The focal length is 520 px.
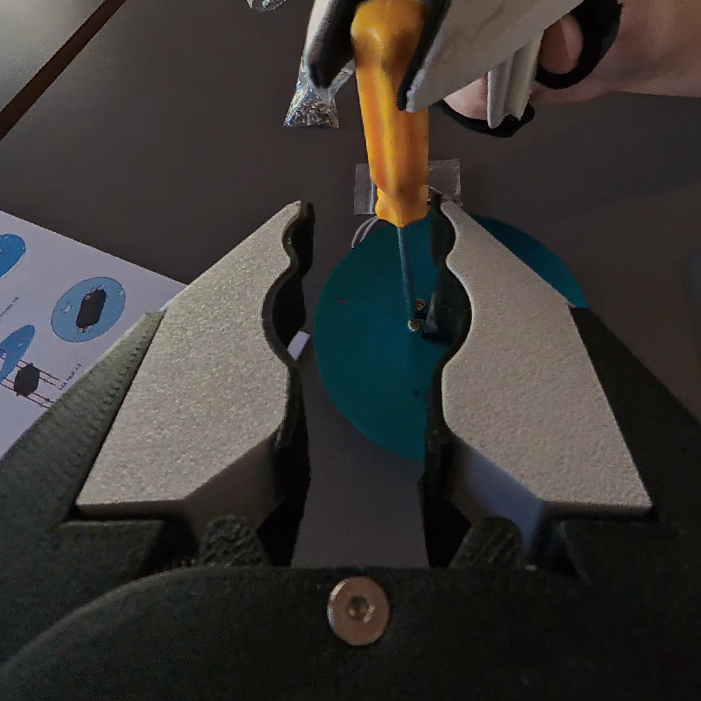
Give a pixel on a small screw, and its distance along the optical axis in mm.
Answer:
(415,325), 226 mm

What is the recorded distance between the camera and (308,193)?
1.004 feet

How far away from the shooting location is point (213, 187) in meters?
0.32

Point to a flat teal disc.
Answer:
[372,368]

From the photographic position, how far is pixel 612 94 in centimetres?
30.7

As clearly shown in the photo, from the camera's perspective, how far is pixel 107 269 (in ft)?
0.98

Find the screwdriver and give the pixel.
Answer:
[392,116]

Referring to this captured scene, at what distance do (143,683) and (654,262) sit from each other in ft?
0.93

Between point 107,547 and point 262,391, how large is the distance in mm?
27

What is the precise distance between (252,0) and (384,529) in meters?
0.41

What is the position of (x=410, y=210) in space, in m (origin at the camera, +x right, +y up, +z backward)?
(0.018, 0.043, -0.147)

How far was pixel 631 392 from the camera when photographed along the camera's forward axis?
0.256 feet

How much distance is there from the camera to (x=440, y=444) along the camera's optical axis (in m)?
0.07

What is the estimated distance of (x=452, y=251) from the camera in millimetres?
106

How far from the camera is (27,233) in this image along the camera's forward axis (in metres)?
0.32

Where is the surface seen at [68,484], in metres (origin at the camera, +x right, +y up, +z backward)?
(-0.036, -0.016, -0.072)
